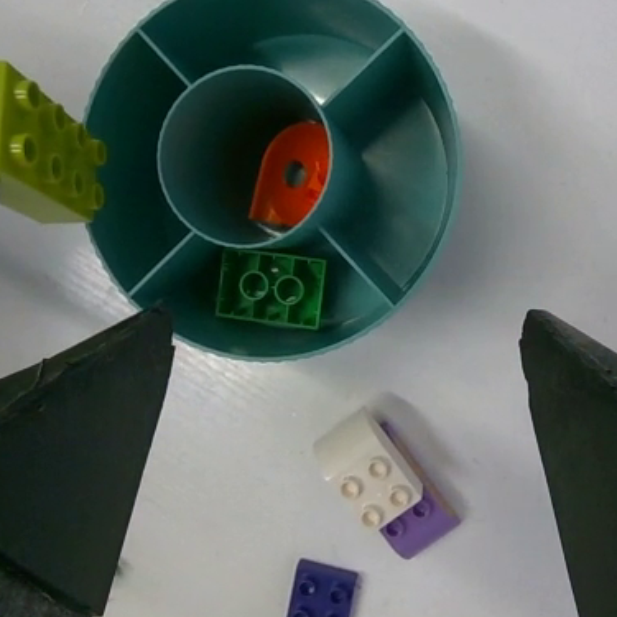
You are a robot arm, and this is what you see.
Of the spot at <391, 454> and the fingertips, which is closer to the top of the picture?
The fingertips are closer to the top edge than the spot at <391, 454>.
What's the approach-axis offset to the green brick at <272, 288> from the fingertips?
Approximately 91 mm.
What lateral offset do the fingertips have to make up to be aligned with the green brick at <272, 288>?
About 38 mm to the left.
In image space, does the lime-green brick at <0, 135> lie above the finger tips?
Yes.
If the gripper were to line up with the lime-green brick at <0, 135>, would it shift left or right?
Easy: left.
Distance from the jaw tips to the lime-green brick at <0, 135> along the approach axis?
Around 51 mm to go.
